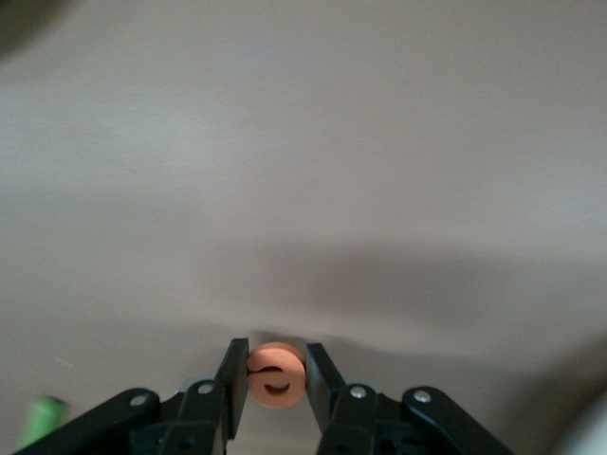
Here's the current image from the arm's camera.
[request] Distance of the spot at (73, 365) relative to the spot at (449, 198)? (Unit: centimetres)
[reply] 20.3 centimetres
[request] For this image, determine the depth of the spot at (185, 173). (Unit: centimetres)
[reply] 17.7 centimetres
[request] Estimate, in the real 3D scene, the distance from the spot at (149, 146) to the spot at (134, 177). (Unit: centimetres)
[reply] 1.7 centimetres
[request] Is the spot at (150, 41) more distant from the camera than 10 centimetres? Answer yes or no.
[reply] Yes
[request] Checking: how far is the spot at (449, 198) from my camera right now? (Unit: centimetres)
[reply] 17.3 centimetres
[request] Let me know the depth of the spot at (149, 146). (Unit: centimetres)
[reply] 17.7 centimetres
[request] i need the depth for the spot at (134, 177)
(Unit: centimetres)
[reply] 17.8 centimetres
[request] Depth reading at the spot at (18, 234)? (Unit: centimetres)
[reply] 18.2 centimetres
